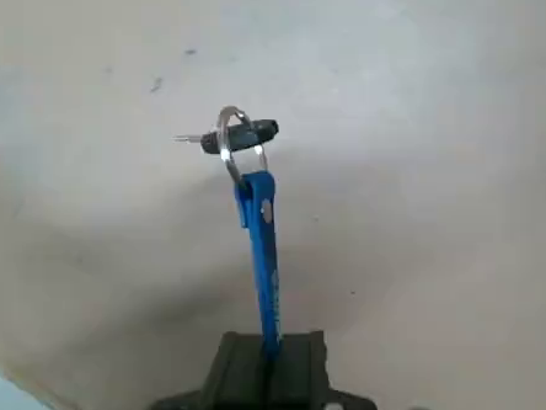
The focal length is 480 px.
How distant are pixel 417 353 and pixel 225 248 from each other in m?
0.178

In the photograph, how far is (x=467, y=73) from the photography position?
34.4cm

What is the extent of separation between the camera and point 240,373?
0.387 ft

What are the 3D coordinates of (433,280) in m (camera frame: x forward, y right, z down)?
(0.369, 0.127, 0.060)

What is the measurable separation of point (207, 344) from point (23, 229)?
171 mm

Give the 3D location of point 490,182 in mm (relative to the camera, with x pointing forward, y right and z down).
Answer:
(355, 167, -17)

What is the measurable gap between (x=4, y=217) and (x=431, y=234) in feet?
1.100

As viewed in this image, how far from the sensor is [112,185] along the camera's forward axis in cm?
37.6

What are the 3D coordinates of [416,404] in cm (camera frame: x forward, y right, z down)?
(38.6, 11.9, 16.6)

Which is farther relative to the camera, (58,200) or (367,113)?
(58,200)

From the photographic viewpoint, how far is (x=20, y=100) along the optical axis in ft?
1.216

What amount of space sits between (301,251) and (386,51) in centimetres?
16.4

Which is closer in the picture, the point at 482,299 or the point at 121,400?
the point at 482,299

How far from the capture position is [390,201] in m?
0.363

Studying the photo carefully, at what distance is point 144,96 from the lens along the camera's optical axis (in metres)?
0.364

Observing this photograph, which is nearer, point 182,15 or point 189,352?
point 182,15

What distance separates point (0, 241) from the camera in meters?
0.389

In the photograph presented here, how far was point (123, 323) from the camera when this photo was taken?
0.392m

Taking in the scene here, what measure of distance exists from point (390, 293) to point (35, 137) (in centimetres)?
30.1

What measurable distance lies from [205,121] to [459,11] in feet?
0.666

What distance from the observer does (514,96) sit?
34.4 centimetres
